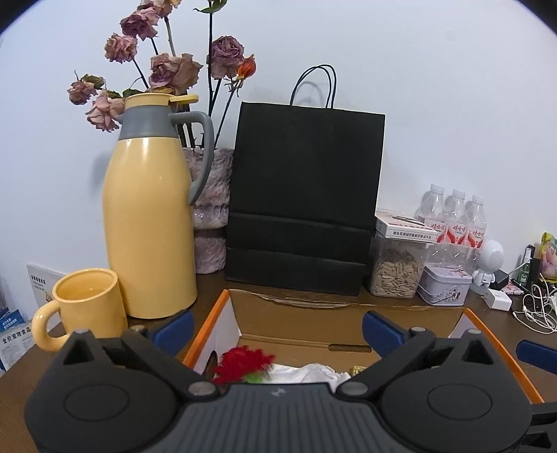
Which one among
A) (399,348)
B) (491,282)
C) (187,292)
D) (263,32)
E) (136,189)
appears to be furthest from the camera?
(491,282)

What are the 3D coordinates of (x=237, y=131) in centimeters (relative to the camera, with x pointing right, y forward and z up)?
(-7.3, 40.9, 20.7)

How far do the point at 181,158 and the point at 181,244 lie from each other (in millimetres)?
120

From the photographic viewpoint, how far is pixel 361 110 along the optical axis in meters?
0.46

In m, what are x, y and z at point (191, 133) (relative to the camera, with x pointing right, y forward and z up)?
(-0.166, 0.431, 0.222)

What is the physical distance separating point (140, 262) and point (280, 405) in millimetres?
312

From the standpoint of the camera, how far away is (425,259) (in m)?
0.43

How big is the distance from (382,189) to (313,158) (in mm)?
198

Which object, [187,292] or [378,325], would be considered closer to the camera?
[378,325]

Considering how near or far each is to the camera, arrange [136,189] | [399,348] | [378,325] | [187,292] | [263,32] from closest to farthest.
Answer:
[399,348] < [378,325] < [136,189] < [187,292] < [263,32]

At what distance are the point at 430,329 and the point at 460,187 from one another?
0.38 meters

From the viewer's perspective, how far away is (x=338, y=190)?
41.5 centimetres

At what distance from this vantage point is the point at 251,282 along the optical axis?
47.9cm

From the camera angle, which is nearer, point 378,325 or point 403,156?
point 378,325

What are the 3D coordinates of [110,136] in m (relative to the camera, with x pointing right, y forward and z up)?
(-0.445, 0.524, 0.302)

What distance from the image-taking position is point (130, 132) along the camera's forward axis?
27.3 cm

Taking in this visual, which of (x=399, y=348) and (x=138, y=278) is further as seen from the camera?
(x=138, y=278)

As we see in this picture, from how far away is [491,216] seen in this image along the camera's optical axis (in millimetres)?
495

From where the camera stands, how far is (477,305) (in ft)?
1.44

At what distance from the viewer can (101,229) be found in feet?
2.00

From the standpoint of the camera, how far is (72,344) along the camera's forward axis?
6.7 centimetres

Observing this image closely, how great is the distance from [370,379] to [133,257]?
0.32 meters

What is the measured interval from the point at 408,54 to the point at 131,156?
59.0cm
